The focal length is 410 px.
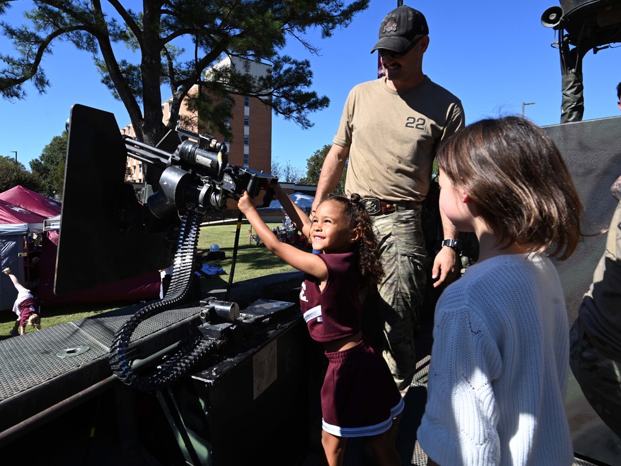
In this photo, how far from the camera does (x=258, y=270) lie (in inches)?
422

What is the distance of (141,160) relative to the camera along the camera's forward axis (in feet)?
6.40

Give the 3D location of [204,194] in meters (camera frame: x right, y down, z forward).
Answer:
(-0.46, -0.17, 1.74)

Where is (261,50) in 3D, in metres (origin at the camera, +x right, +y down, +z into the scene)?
(-1.01, -3.74, 8.30)

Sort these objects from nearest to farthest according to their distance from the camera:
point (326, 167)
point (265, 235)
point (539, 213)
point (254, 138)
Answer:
1. point (539, 213)
2. point (265, 235)
3. point (326, 167)
4. point (254, 138)

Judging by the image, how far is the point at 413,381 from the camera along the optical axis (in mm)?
3034

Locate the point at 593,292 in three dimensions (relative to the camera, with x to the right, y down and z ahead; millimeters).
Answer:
(942, 199, 1357)

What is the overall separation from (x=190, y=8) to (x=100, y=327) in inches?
314

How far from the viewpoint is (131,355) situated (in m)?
1.51

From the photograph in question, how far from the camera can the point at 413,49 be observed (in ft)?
7.29

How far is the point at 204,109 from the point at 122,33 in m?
2.26

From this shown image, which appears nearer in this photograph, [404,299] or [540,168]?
[540,168]

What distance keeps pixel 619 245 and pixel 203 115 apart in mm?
9370

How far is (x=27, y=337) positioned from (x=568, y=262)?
2.68 meters

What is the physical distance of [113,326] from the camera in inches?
68.2

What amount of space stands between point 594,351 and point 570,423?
1.27m

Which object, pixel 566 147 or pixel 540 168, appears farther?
pixel 566 147

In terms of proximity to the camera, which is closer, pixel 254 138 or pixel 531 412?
pixel 531 412

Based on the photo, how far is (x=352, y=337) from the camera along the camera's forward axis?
1.89 metres

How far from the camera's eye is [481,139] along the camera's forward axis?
1.07 m

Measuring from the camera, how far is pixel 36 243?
7882mm

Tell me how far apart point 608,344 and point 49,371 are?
175 cm

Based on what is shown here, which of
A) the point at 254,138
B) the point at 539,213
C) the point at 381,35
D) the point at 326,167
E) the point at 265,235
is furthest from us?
the point at 254,138
